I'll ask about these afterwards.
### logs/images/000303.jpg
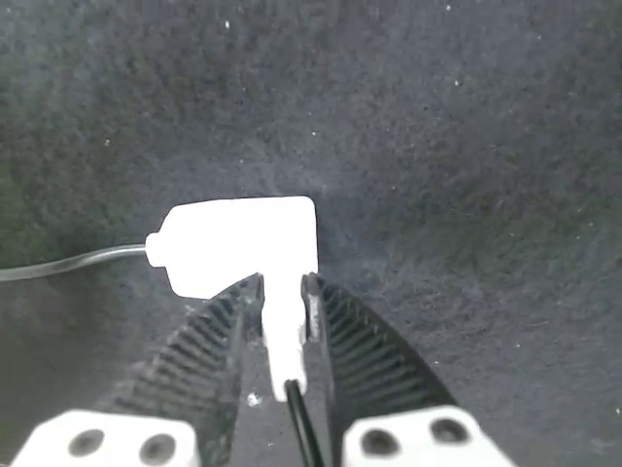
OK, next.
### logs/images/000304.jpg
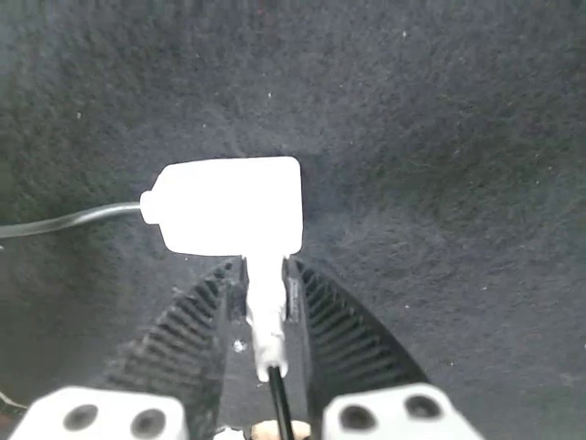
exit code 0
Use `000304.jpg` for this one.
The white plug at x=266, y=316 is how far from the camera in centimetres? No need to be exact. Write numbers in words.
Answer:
twelve centimetres
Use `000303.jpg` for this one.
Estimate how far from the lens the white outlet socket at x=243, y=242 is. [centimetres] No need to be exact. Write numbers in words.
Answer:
fourteen centimetres
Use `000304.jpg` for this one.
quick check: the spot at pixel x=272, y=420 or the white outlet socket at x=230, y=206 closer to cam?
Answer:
the white outlet socket at x=230, y=206
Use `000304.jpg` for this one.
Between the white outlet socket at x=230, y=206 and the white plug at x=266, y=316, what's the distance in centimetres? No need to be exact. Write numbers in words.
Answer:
four centimetres
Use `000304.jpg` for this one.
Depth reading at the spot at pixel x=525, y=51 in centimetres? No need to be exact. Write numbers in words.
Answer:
twelve centimetres
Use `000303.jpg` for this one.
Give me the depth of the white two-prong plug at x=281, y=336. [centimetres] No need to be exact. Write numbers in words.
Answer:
twelve centimetres
